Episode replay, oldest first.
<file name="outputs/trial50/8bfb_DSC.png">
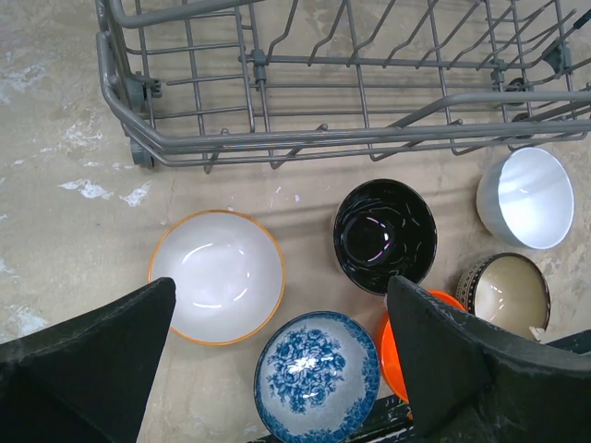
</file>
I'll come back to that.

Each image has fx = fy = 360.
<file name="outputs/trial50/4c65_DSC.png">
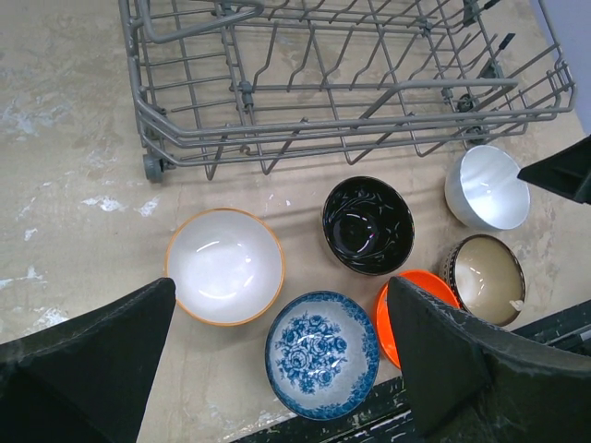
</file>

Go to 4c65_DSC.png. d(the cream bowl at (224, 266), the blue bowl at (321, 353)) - 0.142 m.
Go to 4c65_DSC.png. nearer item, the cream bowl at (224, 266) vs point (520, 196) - The cream bowl at (224, 266).
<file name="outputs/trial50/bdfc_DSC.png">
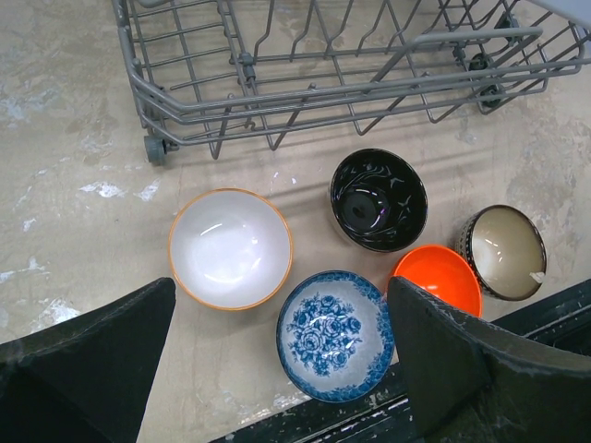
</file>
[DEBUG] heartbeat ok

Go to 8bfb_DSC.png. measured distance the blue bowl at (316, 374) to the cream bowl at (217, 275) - 0.142 m.
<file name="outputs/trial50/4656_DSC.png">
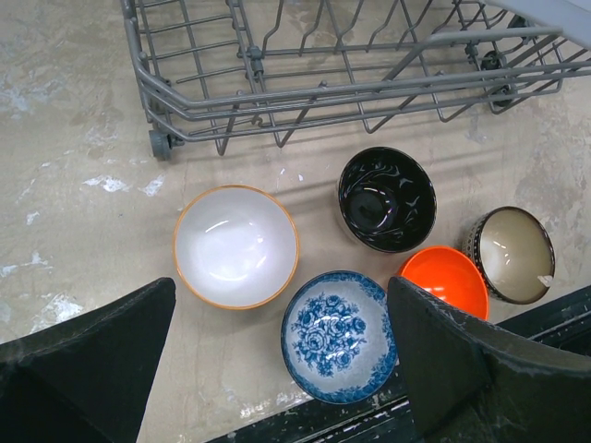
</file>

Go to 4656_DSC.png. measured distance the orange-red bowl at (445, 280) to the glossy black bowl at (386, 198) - 0.112 m.
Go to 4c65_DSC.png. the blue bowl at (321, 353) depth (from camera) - 0.391 m.
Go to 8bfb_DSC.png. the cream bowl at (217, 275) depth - 0.332 m.
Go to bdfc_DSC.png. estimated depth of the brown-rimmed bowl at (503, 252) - 0.456 m.
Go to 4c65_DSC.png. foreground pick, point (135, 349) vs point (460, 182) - Point (135, 349).
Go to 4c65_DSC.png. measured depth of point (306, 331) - 0.391 m.
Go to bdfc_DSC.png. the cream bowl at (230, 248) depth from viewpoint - 0.361 m.
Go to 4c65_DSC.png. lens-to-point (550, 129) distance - 0.646 m.
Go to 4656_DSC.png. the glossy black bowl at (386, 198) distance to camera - 0.416 m.
